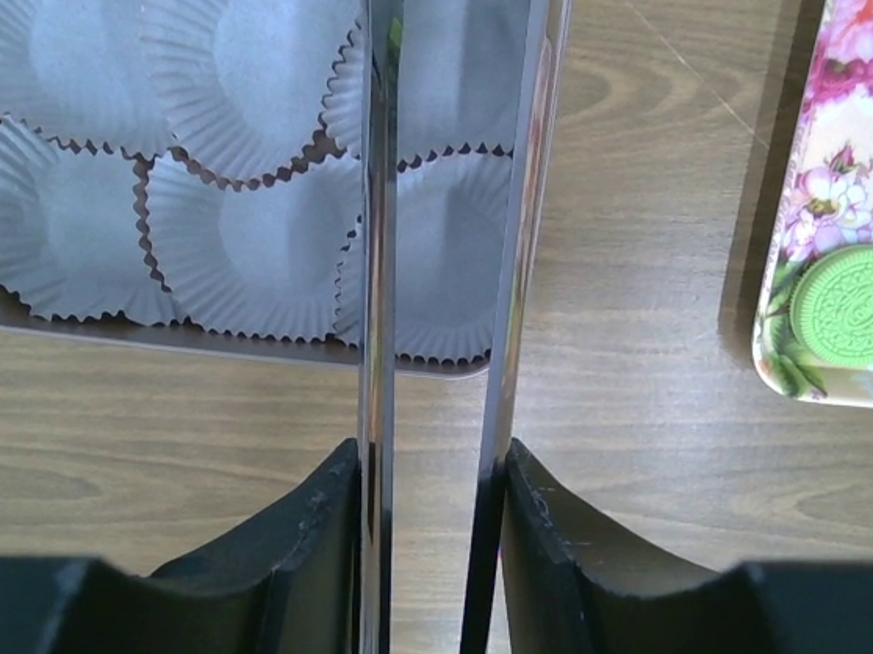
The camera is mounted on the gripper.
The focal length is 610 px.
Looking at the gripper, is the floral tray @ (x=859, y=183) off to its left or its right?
right
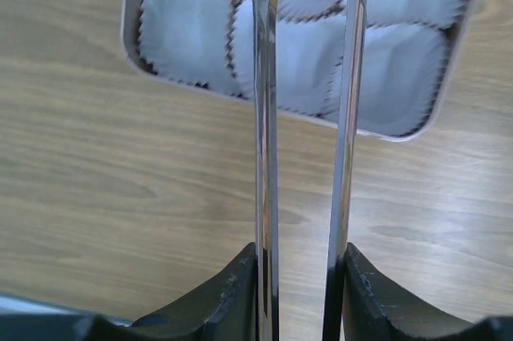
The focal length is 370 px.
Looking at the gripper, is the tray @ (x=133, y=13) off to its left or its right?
left
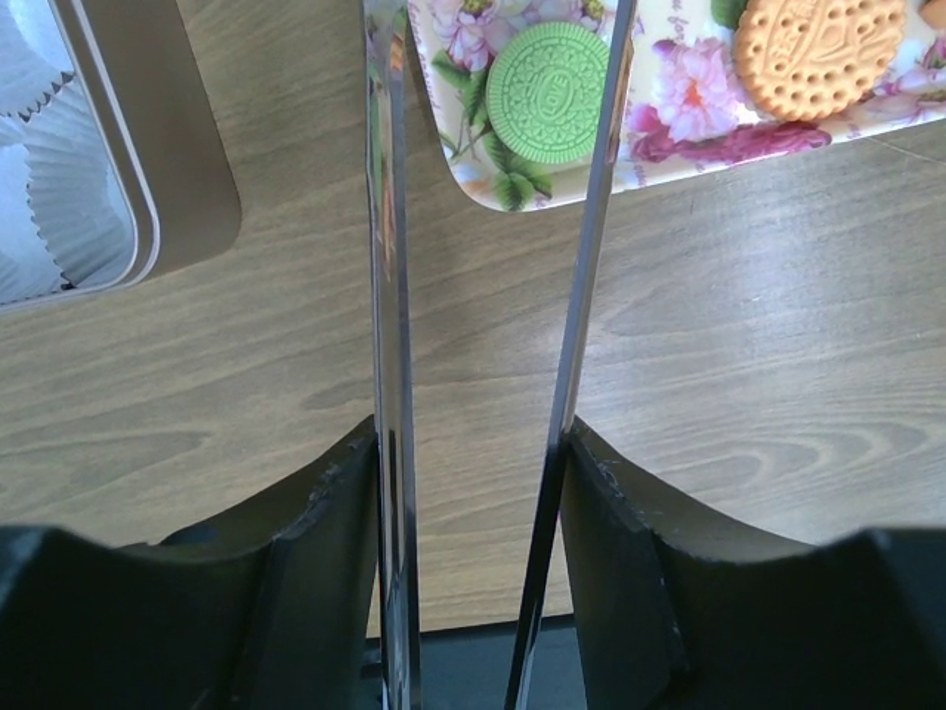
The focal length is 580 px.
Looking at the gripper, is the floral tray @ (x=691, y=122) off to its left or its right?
right
